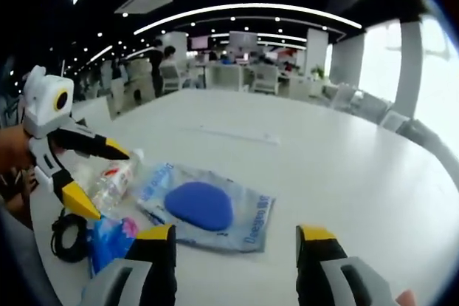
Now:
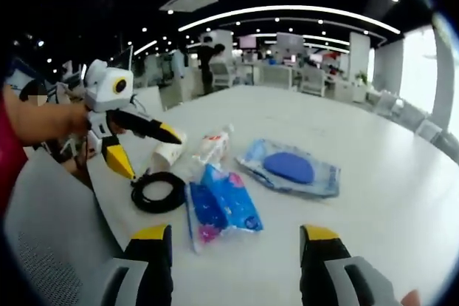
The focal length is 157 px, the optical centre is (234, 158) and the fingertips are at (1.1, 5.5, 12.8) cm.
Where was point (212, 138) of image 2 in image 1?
[108, 173]
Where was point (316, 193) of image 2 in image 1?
[230, 248]
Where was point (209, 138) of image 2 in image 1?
[105, 173]
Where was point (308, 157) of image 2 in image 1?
[228, 184]
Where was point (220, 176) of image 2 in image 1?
[112, 225]
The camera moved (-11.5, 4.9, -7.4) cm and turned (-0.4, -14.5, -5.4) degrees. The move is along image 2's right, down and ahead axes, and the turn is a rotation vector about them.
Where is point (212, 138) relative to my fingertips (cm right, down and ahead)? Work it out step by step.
Same point in image 1: (108, 173)
Lens distortion: too large to triangulate
Estimated depth ≈ 33.2 cm
Right of the camera = (x − centre x) × depth ÷ focal length = (212 − 234) × 33.2 ÷ 157 = -4.7 cm
Down from the camera = (y − centre y) × depth ÷ focal length = (138 − 158) × 33.2 ÷ 157 = -4.2 cm
From the fingertips = (right, down, depth) − fingertips = (-4.7, -4.2, 33.2) − (1.1, 5.5, 12.8) = (-5.8, -9.7, 20.4) cm
Would the fingertips close on that exact spot? no
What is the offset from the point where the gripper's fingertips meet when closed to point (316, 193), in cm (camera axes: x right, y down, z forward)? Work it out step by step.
Same point in image 1: (230, 248)
Lens distortion: too large to triangulate
Estimated depth ≈ 24.1 cm
Right of the camera ≈ 14.2 cm
Down from the camera ≈ 5.9 cm
From the fingertips = (right, down, depth) − fingertips = (14.2, 5.9, 24.1) − (1.1, 5.5, 12.8) = (13.1, 0.4, 11.3) cm
Would the fingertips close on that exact spot? no
